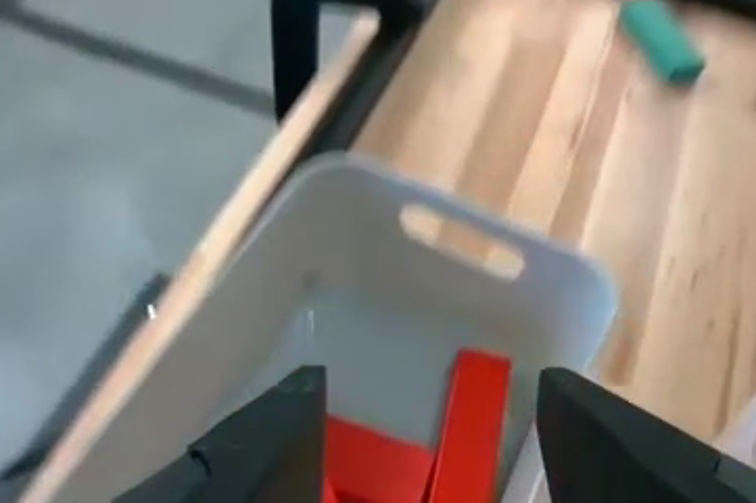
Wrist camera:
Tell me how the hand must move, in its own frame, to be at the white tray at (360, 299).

left 2.2cm, down 6.6cm and forward 21.5cm

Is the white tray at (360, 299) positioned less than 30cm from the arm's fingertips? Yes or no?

yes

